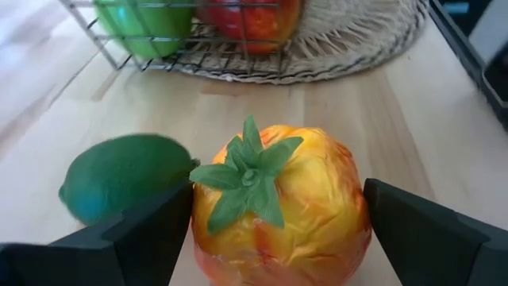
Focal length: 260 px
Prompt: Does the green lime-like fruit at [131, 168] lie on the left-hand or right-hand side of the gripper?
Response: Left, that's it.

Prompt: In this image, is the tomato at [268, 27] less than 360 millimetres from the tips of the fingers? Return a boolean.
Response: true

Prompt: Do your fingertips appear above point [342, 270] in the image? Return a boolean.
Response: True.

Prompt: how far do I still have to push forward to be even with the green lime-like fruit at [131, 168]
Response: The green lime-like fruit at [131, 168] is 0.010 metres ahead.

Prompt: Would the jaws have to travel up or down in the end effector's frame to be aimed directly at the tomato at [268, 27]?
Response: For pointing at the tomato at [268, 27], the required vertical shift in the gripper's own frame is up.

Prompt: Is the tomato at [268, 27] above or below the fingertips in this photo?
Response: The tomato at [268, 27] appears above the fingertips in the photo.

